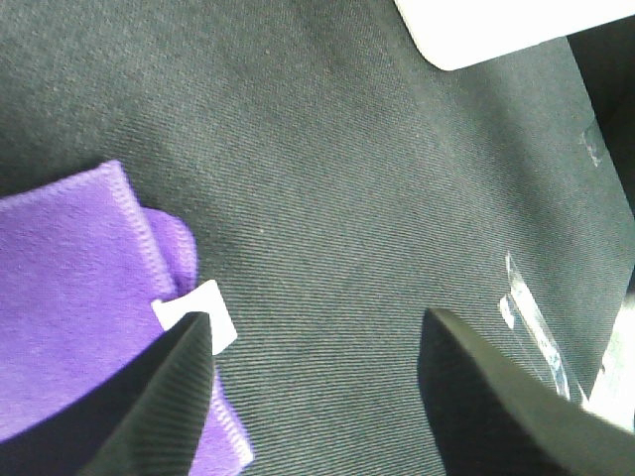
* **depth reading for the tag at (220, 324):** 21.3 cm
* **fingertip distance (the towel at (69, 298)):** 10.2 cm
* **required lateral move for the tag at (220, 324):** Left
